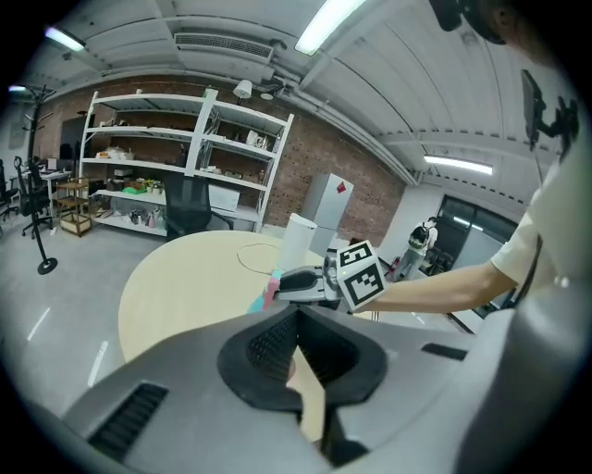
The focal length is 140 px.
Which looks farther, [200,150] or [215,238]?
[200,150]

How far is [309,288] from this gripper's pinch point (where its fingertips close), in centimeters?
12.6

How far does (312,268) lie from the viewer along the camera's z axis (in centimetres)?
28.8

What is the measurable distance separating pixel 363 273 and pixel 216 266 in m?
0.542

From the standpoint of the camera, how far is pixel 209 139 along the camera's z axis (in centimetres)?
125.8

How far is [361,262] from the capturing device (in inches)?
6.91

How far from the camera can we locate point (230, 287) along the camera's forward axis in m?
0.448

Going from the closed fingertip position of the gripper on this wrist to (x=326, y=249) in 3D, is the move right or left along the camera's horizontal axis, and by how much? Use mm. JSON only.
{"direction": "right", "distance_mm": 587}

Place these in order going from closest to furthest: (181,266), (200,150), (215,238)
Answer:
(181,266) < (215,238) < (200,150)

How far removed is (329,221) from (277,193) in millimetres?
1060

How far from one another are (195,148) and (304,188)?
189.8 cm

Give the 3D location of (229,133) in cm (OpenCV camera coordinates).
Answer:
(-100.2, -158.9, 175.8)

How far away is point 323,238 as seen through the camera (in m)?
2.459

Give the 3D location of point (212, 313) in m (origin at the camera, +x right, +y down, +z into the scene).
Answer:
(-0.233, 0.218, 0.333)

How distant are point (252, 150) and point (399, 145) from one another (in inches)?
126.36

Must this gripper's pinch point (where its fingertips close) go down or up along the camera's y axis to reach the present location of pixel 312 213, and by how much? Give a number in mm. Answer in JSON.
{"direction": "up", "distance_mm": 441}

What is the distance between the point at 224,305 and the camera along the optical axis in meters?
0.374

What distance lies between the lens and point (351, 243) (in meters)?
3.575

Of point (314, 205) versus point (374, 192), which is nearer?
point (314, 205)

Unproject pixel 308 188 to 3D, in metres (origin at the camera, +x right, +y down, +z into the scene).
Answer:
(0.265, -0.934, 2.617)

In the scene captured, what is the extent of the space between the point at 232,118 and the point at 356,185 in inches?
107.03

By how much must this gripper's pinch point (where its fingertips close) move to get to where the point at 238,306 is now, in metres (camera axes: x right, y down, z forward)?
(-0.183, 0.165, 0.278)

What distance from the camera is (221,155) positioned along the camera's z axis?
1.855m

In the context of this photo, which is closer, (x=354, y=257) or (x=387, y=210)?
(x=354, y=257)

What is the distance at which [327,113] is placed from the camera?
1802 mm

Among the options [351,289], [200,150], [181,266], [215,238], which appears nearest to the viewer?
[351,289]

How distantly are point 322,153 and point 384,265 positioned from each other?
372.3 cm
